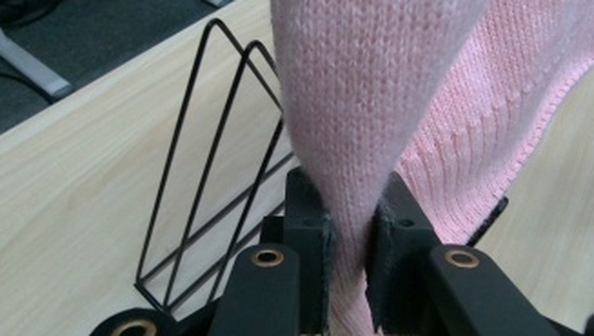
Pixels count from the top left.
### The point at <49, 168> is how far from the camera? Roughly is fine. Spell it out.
Fourteen inches.

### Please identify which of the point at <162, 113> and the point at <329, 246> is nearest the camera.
The point at <329, 246>.

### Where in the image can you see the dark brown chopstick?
No dark brown chopstick in view.

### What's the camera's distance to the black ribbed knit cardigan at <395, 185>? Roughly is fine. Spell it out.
No black ribbed knit cardigan visible.

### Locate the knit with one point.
<411, 62>

